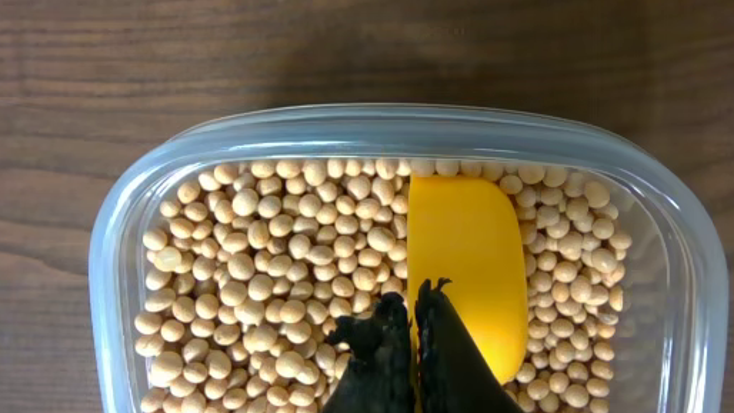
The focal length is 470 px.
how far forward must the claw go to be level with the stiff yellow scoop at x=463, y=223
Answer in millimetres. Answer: I'd say 30 millimetres.
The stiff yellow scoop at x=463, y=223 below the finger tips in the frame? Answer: No.
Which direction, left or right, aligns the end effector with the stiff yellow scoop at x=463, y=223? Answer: I'm going with right.
